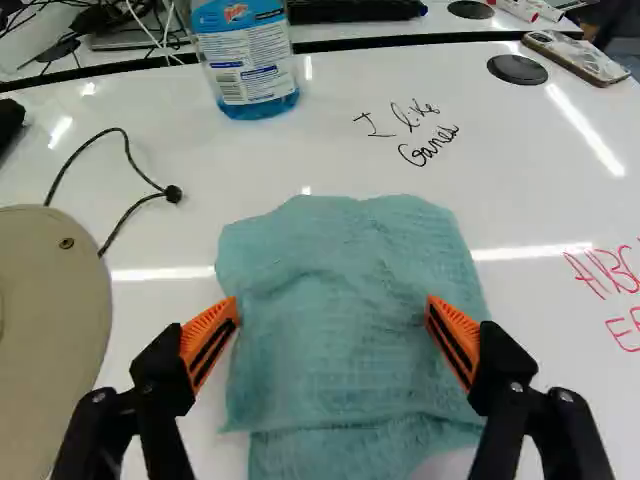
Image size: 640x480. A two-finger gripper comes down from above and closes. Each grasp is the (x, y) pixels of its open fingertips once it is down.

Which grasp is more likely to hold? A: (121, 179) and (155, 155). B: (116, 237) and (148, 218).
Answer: A

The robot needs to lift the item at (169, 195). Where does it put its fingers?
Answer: [[122, 167], [150, 153]]

